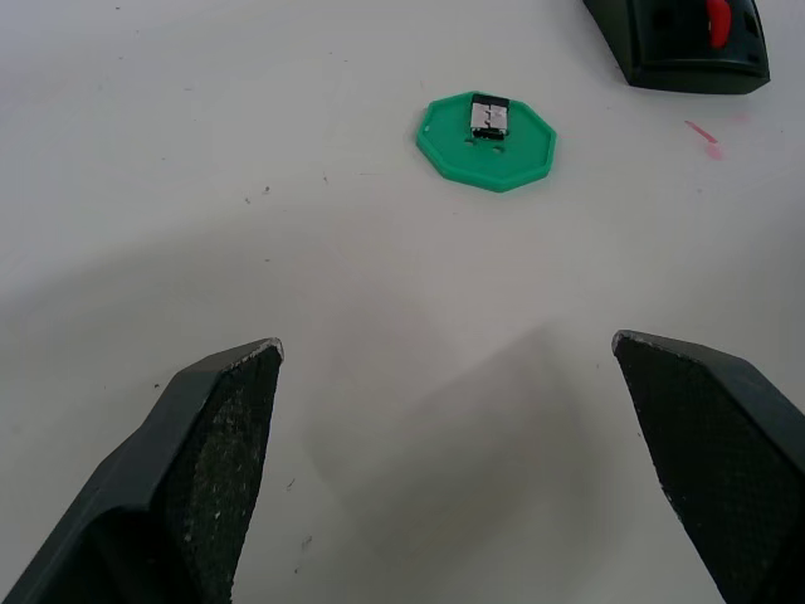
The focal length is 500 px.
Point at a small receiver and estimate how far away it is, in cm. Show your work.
Location: (488, 120)
Edges: (472, 116), (507, 118)
Apparent span = √((507 - 472)² + (118 - 116)²) = 35 px
Actual span ≈ 1.3 cm
Depth = focal length × actual span / apparent span = 500 × 1.3 / 35 = 18.6 cm
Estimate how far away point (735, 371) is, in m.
0.072
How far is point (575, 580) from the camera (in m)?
0.102
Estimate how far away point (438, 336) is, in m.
0.138
